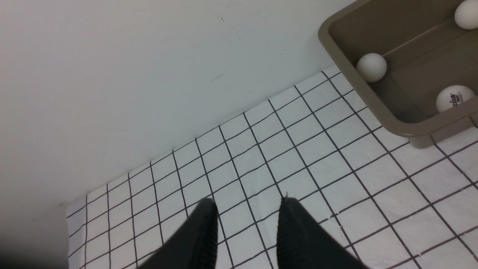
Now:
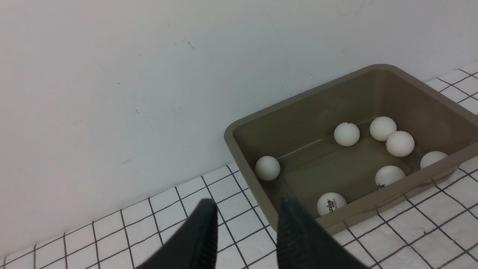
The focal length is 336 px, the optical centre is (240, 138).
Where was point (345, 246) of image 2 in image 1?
[474, 145]
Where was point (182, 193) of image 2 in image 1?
[276, 105]
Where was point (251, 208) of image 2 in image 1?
[353, 113]
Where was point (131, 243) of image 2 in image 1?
[233, 156]
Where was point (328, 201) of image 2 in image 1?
[452, 95]
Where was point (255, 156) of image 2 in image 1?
[356, 55]
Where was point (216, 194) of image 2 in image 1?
[312, 103]
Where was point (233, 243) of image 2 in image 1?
[336, 150]
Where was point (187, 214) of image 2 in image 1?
[284, 126]
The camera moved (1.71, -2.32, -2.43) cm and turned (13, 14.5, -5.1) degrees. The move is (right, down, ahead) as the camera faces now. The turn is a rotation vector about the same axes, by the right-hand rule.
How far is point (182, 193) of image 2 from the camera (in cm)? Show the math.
Match in image 1: (276, 105)
Lens distortion: small
With the camera's turn undone = (276, 105) rotated by (-13, -14.5, 5.1) degrees = (190, 181)
Disparity in y = 181 - 193 = -12 px
Pixels from centre = 181 - 138 = 43 px
Depth = (focal length * move down - pixels from centre * move ahead) / disparity = (336 * (-2.32) - 43 * (-2.43)) / (-12) = (-779.52 - (-104.49)) / (-12) = -675.03 / (-12) = 56.3 cm
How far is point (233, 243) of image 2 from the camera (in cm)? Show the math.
Match in image 1: (336, 150)
Lens distortion: small
With the camera's turn undone = (336, 150) rotated by (-13, -14.5, 5.1) degrees = (245, 231)
Disparity in x = 245 - 233 = 12 px
Pixels from centre = 245 - 240 = 5 px
Depth = (focal length * move right - pixels from centre * move ahead) / disparity = (336 * 1.71 - 5 * (-2.43)) / 12 = (574.56 - (-12.15)) / 12 = 586.71 / 12 = 48.9 cm
